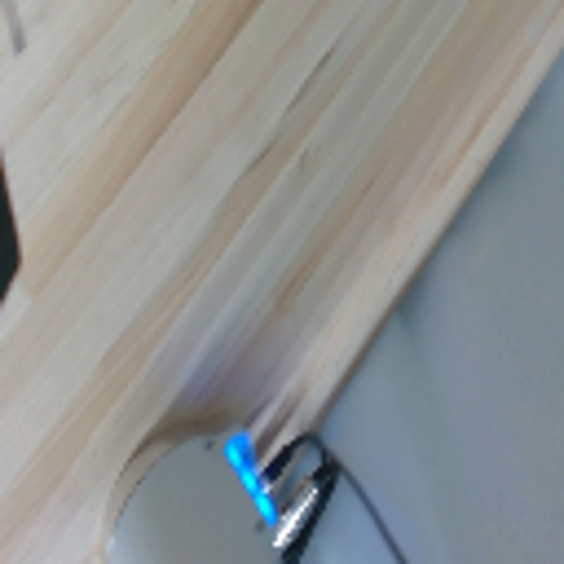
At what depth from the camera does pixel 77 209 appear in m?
0.384

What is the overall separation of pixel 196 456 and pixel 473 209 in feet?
1.359

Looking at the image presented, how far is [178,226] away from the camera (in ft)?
1.436

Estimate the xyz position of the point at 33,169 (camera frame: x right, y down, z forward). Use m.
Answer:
(-0.163, -0.054, 0.359)

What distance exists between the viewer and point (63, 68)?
0.349 meters

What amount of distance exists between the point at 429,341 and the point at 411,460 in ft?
0.349

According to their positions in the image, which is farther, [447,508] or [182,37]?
[447,508]

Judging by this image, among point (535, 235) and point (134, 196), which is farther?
point (535, 235)

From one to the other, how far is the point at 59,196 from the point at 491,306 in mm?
503

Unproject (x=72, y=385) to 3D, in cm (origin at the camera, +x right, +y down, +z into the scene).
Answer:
(-16.5, 6.2, 43.1)

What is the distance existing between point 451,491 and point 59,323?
0.446 m

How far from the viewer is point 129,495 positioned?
48.0cm

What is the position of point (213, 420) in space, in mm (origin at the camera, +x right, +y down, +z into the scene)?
(-68, 103, 532)

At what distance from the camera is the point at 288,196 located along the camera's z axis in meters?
0.500

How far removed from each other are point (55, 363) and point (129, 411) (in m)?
0.079

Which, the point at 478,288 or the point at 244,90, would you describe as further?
the point at 478,288

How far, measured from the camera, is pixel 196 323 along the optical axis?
1.585 feet

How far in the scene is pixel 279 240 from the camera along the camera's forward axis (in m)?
0.508

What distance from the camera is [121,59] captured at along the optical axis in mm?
367

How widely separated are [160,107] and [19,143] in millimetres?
96

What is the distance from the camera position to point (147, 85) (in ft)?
1.260
